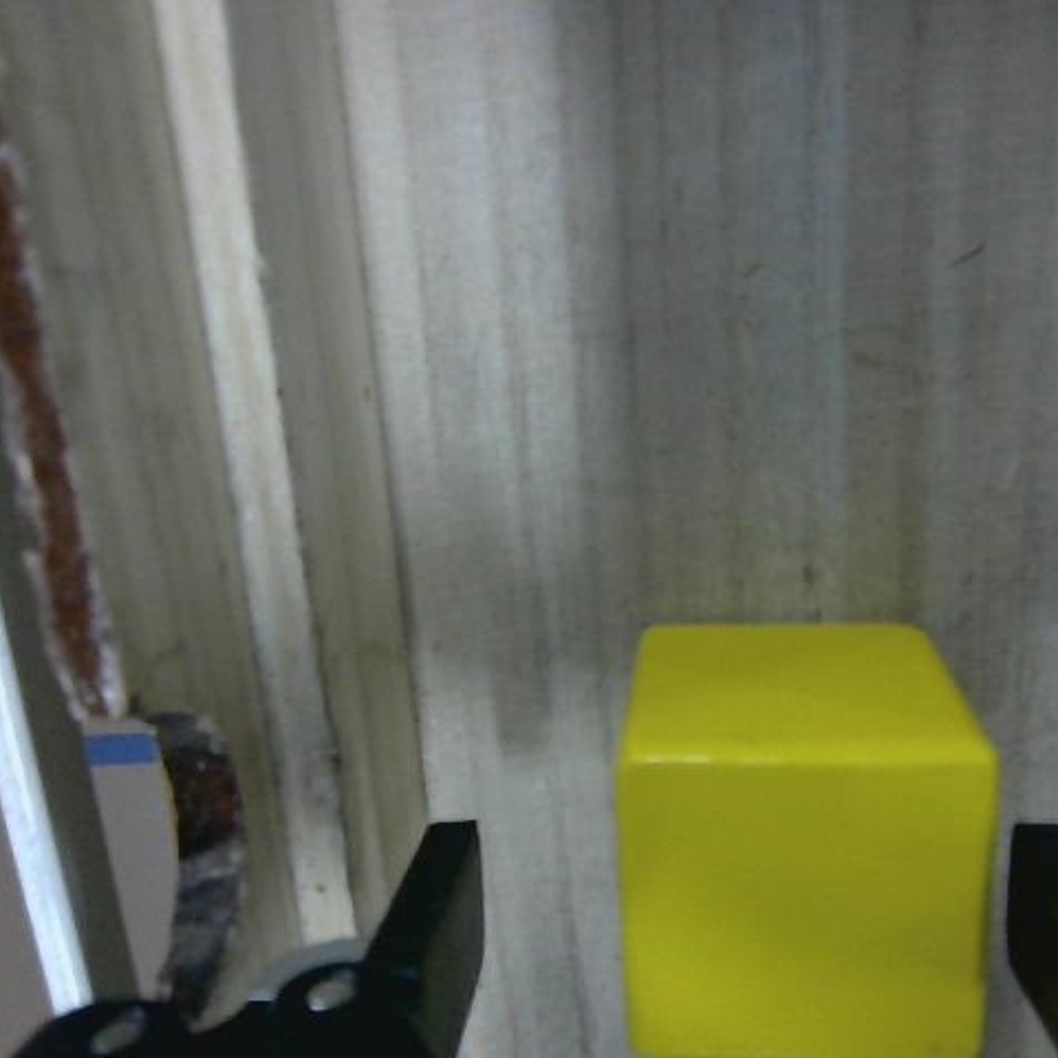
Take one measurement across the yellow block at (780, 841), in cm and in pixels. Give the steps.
Actual size ≈ 4.8 cm
Edge pixels: (620, 841), (992, 841)
Size in pixels = 992 - 620 = 372 px
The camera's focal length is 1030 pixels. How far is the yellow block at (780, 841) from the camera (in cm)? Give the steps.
Distance = focal length × actual size / size in pixels = 1030 × 4.8 / 372 = 13.3 cm
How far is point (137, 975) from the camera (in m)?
0.173
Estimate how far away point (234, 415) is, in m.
0.155
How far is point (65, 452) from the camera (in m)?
0.139
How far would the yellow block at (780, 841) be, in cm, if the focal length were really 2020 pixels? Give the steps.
Distance = focal length × actual size / size in pixels = 2020 × 4.8 / 372 = 26.1 cm
